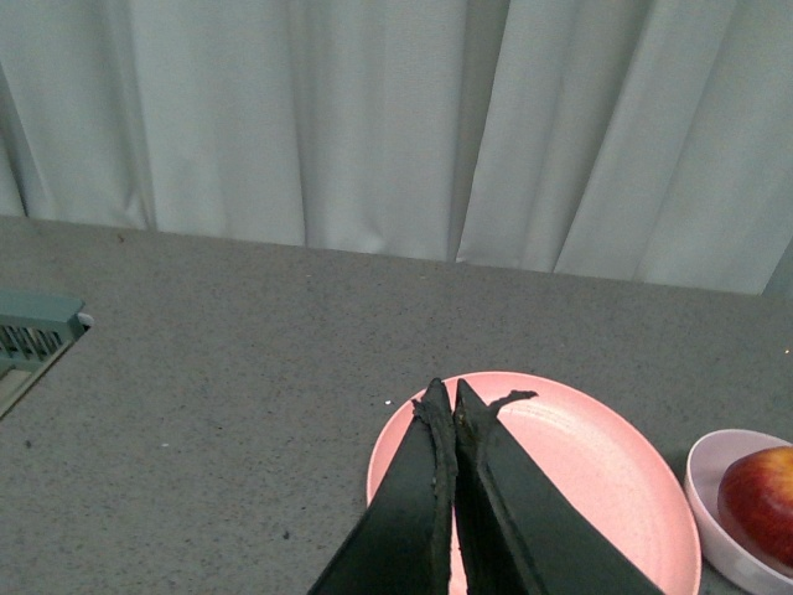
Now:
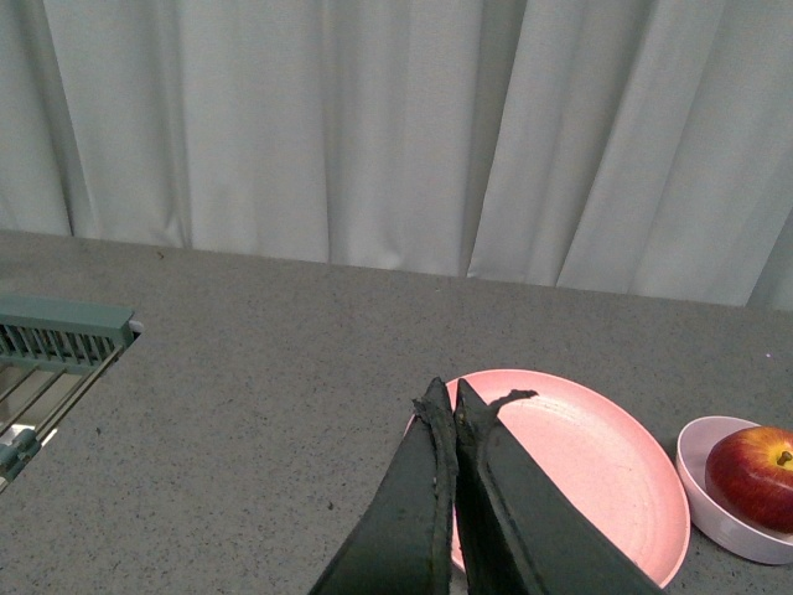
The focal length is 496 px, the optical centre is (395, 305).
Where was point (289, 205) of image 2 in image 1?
[258, 182]
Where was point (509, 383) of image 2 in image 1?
[500, 386]
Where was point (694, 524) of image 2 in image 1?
[705, 559]
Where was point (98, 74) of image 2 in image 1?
[34, 32]
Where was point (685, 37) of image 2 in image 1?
out of view
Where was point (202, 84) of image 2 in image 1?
[154, 45]
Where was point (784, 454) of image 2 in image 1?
out of view
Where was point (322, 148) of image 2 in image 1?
[293, 118]
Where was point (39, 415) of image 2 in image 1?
out of view
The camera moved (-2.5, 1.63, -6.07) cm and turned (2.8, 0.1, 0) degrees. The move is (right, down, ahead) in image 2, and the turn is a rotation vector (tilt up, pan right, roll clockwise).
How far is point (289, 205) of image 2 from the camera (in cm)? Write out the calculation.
Match in image 1: (258, 182)
Lens distortion: small
With the camera's turn undone = (258, 182) rotated by (-2.8, -0.1, 0) degrees = (259, 207)
Shift in x = 259 - 289 = -30 px
Pixels from centre = 259 - 395 = -136 px
Depth = (focal length * move right - pixels from centre * move ahead) / shift = (496 * (-2.5) - (-136) * (-6.07)) / (-30) = (-1240 - 825.52) / (-30) = -2065.52 / (-30) = 68.9 cm
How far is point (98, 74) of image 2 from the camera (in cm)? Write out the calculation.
Match in image 1: (34, 32)
Lens distortion: small
With the camera's turn undone = (34, 32) rotated by (-2.8, -0.1, 0) degrees = (42, 62)
Shift in x = 42 - 98 = -56 px
Pixels from centre = 42 - 395 = -353 px
Depth = (focal length * move right - pixels from centre * move ahead) / shift = (496 * (-2.5) - (-353) * (-6.07)) / (-56) = (-1240 - 2142.71) / (-56) = -3382.71 / (-56) = 60.4 cm
